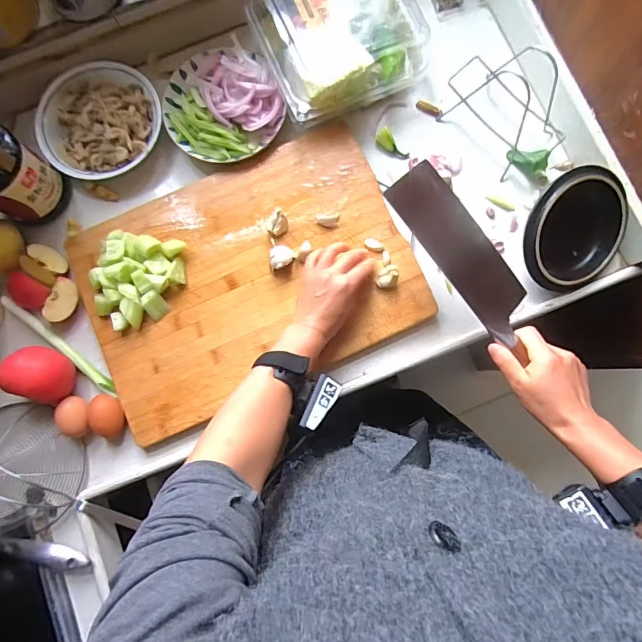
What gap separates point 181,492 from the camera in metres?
0.293

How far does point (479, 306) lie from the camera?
0.447 metres

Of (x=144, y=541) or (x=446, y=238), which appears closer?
(x=144, y=541)

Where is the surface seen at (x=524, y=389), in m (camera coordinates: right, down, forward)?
(0.218, 0.073, 0.426)

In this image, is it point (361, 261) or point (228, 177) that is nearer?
point (361, 261)

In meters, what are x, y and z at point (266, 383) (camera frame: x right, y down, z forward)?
(-0.056, 0.064, 0.405)

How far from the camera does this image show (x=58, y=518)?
20.53 inches

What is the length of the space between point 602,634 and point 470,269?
0.340 m

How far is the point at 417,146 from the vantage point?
22.84 inches

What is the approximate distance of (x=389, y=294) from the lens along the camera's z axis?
541mm

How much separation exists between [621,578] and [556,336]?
0.555 metres

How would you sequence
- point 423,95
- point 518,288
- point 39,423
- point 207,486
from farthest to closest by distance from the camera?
point 423,95, point 39,423, point 518,288, point 207,486

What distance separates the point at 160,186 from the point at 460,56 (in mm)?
489

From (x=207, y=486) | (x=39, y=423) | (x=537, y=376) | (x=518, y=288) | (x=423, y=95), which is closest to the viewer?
(x=207, y=486)

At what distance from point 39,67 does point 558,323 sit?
0.862 metres

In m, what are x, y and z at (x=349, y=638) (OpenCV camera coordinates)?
(0.012, 0.132, 0.166)

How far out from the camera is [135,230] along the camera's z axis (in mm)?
558

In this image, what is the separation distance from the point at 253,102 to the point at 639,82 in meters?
0.471

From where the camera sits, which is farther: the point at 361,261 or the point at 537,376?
the point at 361,261

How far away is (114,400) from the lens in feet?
1.733

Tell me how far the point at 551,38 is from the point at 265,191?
1.449 ft

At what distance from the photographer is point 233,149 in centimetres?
56.4

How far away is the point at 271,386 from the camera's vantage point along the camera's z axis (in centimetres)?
40.2
